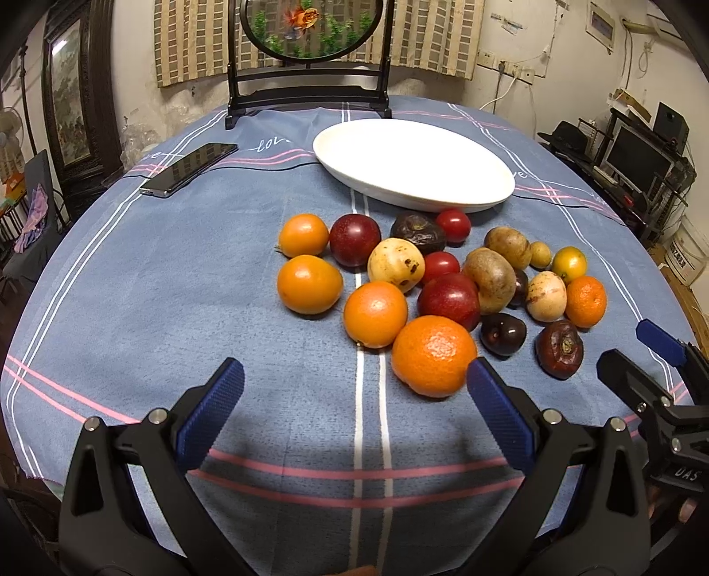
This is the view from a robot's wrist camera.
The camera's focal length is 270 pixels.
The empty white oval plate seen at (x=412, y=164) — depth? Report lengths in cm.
I'd say 33.2 cm.
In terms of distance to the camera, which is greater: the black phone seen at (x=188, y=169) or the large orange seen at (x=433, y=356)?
The black phone is more distant.
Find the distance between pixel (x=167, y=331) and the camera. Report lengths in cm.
Roughly 15.6 cm from the viewpoint.
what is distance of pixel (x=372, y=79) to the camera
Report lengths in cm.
About 96.8 cm from the camera.
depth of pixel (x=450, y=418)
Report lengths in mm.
Somewhere near 128 mm.
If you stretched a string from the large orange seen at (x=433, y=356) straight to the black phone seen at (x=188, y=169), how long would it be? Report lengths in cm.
Straight line: 37.8 cm.
